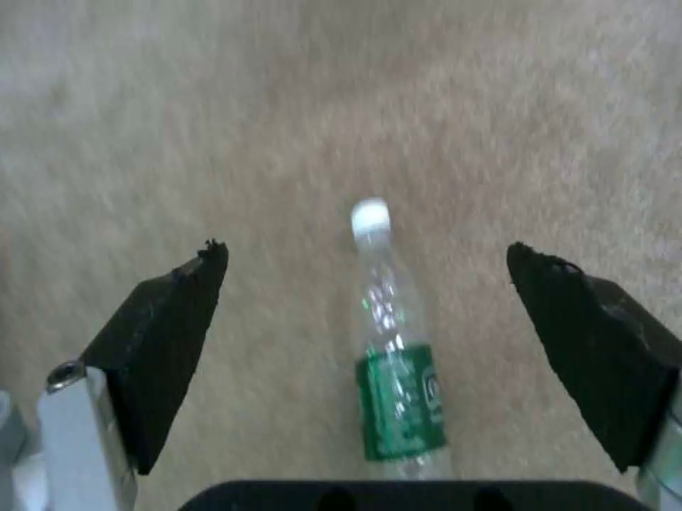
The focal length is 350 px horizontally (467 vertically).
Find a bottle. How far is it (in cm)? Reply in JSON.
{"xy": [401, 407], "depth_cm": 23.6}
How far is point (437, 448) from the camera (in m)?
0.238
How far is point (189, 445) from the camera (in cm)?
28.2
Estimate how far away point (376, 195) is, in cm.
32.3
